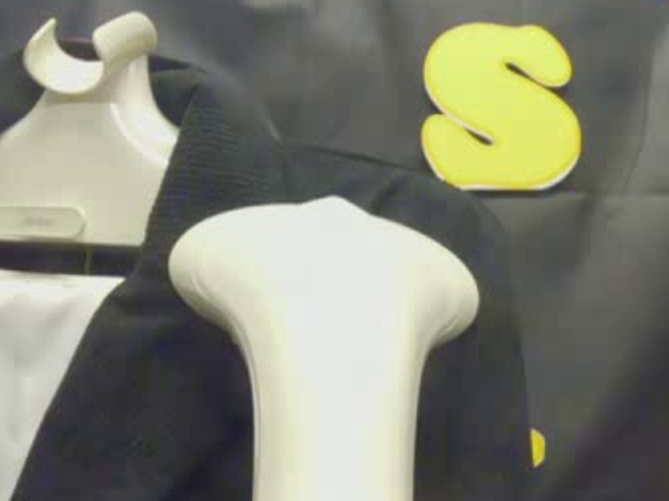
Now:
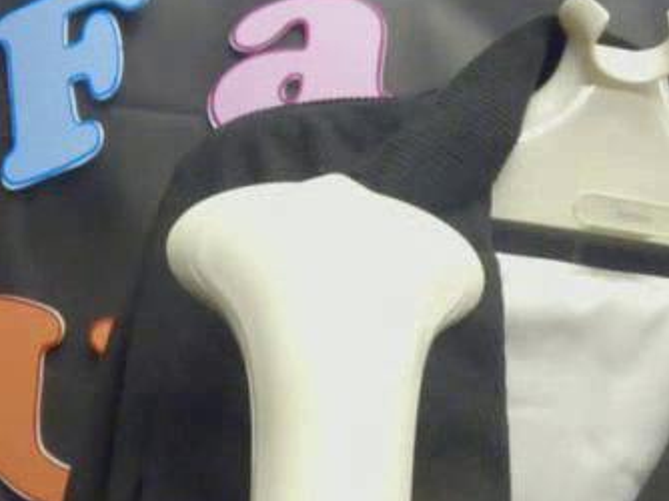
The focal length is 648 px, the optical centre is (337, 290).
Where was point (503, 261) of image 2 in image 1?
out of view
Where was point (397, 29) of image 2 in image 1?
hidden
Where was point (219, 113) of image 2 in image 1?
out of view
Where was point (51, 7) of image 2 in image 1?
out of view
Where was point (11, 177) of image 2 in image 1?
out of view
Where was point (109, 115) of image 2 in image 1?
out of view
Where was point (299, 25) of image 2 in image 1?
hidden
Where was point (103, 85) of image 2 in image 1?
out of view
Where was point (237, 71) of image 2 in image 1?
out of view
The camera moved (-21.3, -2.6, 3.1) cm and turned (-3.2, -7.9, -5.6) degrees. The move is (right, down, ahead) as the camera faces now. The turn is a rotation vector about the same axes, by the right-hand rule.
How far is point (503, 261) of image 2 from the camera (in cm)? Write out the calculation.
In image 1: out of view, so can't triangulate
Depth by eye: about 24.6 cm
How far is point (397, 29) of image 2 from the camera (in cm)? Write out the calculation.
In image 1: hidden, so can't triangulate
Depth by eye: about 74.9 cm
